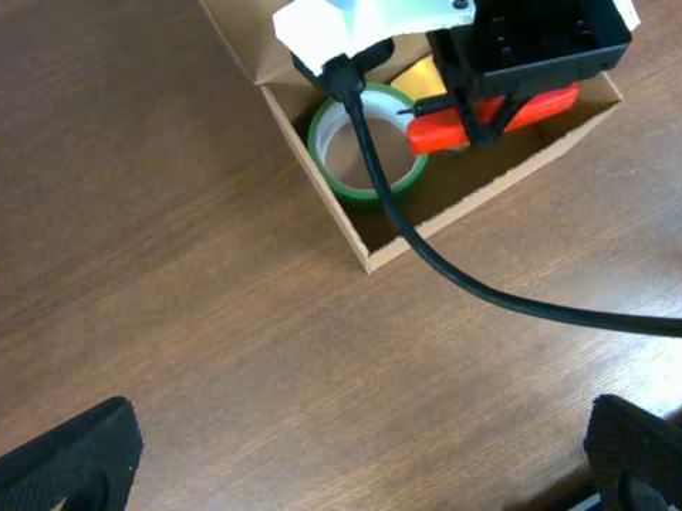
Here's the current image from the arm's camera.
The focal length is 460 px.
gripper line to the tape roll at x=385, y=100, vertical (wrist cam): Up 1 in.
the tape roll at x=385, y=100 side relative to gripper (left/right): Right.
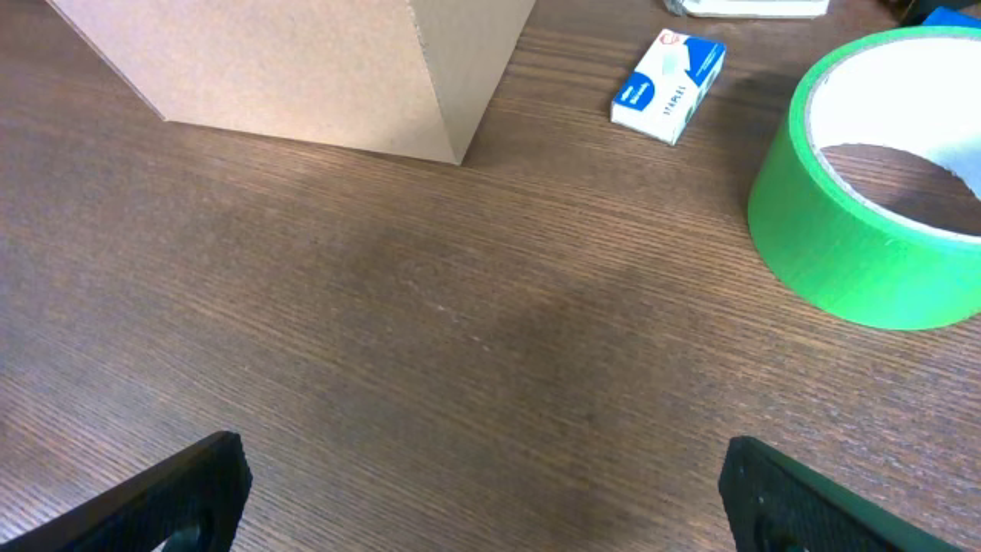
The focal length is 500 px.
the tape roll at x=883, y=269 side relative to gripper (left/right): Right.
